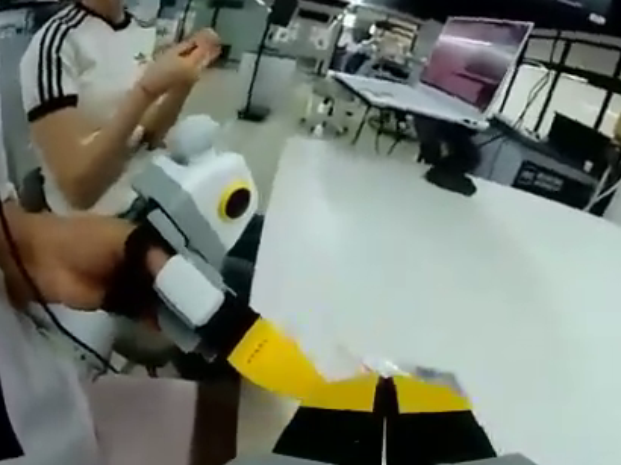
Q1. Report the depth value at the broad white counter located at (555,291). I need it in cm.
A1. Approx. 31.5 centimeters

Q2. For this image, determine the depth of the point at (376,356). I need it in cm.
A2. Approx. 21.2 centimeters

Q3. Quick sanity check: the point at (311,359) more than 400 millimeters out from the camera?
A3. No

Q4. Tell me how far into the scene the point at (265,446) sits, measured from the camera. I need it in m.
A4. Approx. 0.147 meters

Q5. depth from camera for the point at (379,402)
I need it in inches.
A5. Approx. 3.6 inches

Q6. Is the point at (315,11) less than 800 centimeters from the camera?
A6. Yes

